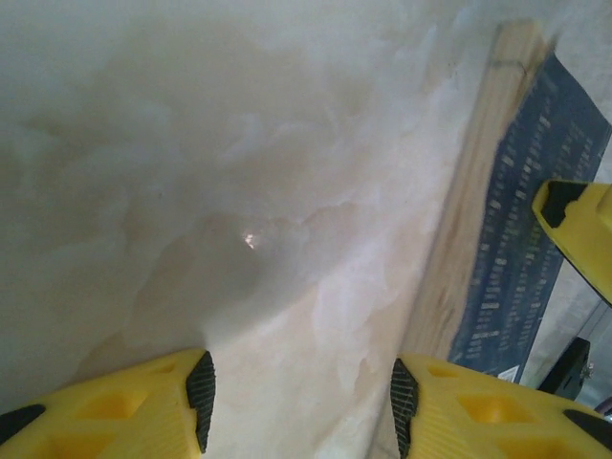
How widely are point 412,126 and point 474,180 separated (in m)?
0.048

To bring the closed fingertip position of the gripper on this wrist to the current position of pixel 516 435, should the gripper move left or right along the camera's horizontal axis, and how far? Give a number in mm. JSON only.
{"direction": "right", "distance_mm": 33}

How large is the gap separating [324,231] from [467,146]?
0.236 feet

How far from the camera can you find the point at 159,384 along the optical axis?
7.2 centimetres

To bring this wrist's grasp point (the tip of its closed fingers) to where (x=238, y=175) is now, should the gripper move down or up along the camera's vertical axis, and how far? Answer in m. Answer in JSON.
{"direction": "up", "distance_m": 0.047}

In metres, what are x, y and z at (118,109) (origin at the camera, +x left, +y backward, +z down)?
(0.033, -0.067, -0.022)

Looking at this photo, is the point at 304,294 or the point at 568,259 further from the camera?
the point at 568,259

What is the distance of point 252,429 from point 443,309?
9.4cm

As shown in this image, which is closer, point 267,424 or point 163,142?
point 163,142

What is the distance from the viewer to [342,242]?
0.370 feet

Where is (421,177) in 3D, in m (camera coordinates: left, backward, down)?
(-0.041, -0.127, -0.019)

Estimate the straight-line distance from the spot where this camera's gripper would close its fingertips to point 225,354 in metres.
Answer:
0.021

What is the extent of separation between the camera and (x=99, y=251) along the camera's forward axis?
0.072 metres

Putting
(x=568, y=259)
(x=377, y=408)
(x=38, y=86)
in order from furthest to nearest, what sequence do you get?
1. (x=568, y=259)
2. (x=377, y=408)
3. (x=38, y=86)

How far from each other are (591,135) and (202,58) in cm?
21.4

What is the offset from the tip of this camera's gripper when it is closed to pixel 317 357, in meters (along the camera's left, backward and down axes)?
(-0.005, -0.026, 0.005)

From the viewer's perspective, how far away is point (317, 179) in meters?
0.100

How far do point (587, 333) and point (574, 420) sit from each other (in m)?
0.366

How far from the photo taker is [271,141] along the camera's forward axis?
0.088 metres

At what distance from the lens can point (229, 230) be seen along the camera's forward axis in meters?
0.088

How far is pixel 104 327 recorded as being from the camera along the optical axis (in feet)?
0.250

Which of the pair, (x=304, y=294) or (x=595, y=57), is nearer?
(x=304, y=294)

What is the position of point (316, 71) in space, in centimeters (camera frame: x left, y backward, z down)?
(-0.4, -9.1, -3.9)

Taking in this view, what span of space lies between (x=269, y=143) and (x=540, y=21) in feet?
0.443

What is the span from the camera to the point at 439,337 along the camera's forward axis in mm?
165

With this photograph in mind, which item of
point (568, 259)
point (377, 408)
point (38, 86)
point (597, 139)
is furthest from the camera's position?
point (597, 139)

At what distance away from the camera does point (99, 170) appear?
68 mm
